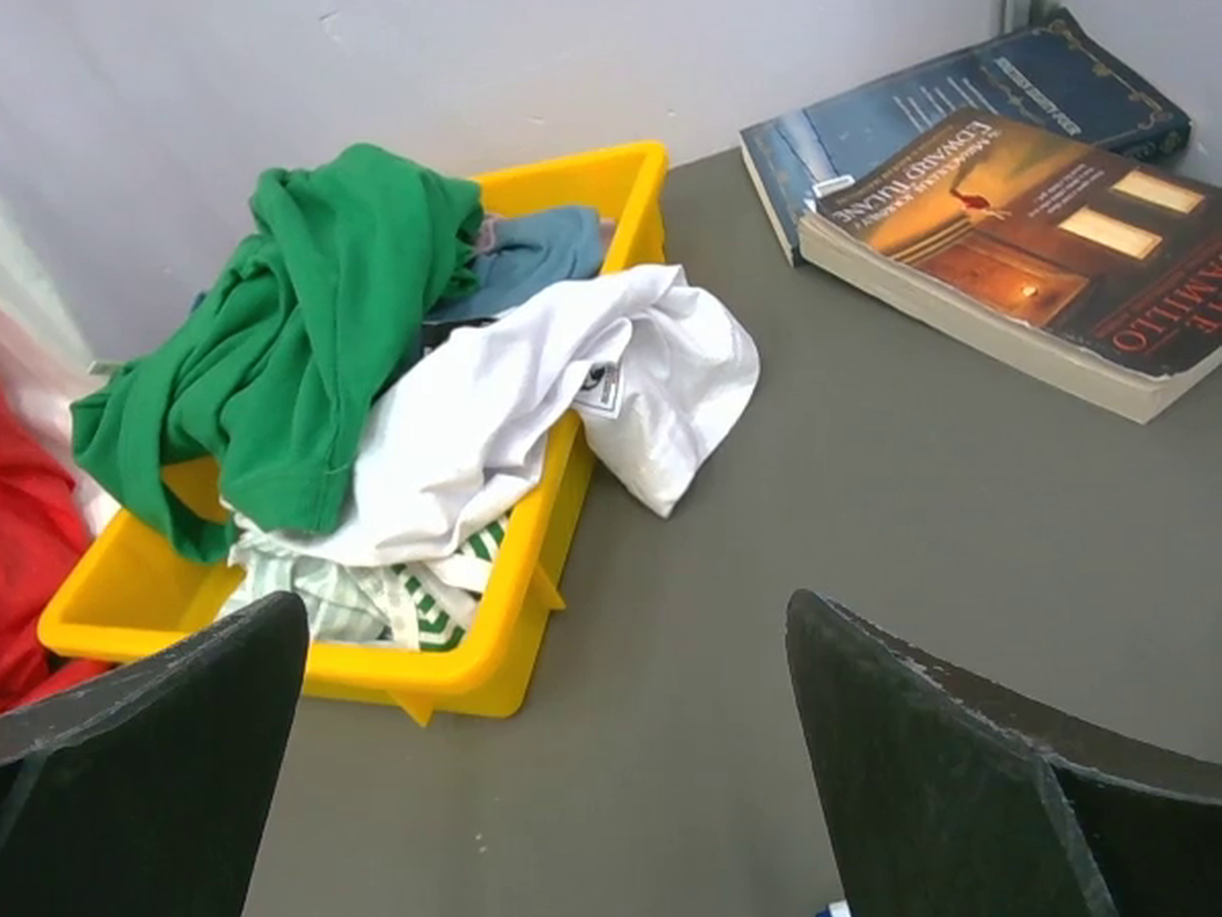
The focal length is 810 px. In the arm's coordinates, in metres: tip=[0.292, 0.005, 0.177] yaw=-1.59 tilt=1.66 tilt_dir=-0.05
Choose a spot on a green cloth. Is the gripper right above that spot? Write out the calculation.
Green cloth: pixel (267, 380)
Going straight down, the gripper lands at: (721, 903)
Gap right in the picture ~ -0.149 m
Gap up in the picture ~ 0.193 m
Picture right, in the arm's axes = (cos(yaw), sin(yaw)) = (cos(-1.59), sin(-1.59)) = (-0.019, -1.000)
Picture up, in the arm's axes = (-sin(yaw), cos(yaw)) = (1.000, -0.019)
Move = gap right * picture right + gap up * picture up = -0.149 * (-0.019, -1.000) + 0.193 * (1.000, -0.019) = (0.196, 0.145) m
New position = tip + move = (0.292, 0.005) + (0.196, 0.145) = (0.488, 0.150) m
Length of the move = sqrt(0.196**2 + 0.145**2) = 0.244 m
Lined up (within 0.02 m)? 0.244 >= 0.02, so no
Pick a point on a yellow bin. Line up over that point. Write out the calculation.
Yellow bin: pixel (130, 600)
Going straight down, the gripper lands at: (721, 903)
Gap right in the picture ~ -0.274 m
Gap up in the picture ~ 0.164 m
Picture right, in the arm's axes = (cos(yaw), sin(yaw)) = (cos(-1.59), sin(-1.59)) = (-0.019, -1.000)
Picture up, in the arm's axes = (-sin(yaw), cos(yaw)) = (1.000, -0.019)
Move = gap right * picture right + gap up * picture up = -0.274 * (-0.019, -1.000) + 0.164 * (1.000, -0.019) = (0.169, 0.271) m
New position = tip + move = (0.292, 0.005) + (0.169, 0.271) = (0.461, 0.276) m
Length of the move = sqrt(0.169**2 + 0.271**2) = 0.319 m
Lined up already (within 0.02 m)? 0.319 >= 0.02, so no
